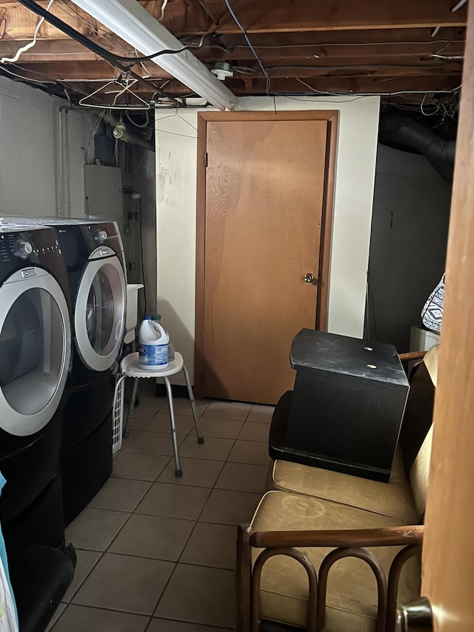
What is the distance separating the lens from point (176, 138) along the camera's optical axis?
12.1 ft

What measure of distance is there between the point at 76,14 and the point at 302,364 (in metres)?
1.78

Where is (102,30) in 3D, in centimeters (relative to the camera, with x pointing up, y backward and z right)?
(128, -238, -60)

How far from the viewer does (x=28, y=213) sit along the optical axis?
3.43 metres

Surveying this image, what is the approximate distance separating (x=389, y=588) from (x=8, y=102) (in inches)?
124

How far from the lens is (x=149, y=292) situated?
497 cm

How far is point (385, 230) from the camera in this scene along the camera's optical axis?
15.4ft

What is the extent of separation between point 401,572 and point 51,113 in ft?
11.2

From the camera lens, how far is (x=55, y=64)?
3.05m

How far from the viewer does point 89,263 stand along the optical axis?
94.2 inches

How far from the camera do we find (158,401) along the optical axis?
387 cm

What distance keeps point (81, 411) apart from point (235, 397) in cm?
169

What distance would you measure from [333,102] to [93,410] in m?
2.42

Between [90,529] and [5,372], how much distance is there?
936 mm

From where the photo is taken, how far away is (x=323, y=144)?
3459 mm

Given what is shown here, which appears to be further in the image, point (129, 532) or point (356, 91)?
point (356, 91)

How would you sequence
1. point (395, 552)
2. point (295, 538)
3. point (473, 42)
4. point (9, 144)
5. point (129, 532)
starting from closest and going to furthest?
point (473, 42)
point (295, 538)
point (395, 552)
point (129, 532)
point (9, 144)

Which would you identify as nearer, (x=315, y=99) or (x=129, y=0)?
(x=129, y=0)

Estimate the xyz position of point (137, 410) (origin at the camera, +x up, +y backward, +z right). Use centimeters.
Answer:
(-66, -368, -69)

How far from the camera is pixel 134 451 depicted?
308cm

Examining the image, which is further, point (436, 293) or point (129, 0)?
point (436, 293)

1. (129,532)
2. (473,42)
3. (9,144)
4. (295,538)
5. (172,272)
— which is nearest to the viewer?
(473,42)

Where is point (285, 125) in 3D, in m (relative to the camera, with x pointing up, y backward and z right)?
(1.25, -3.49, 0.32)
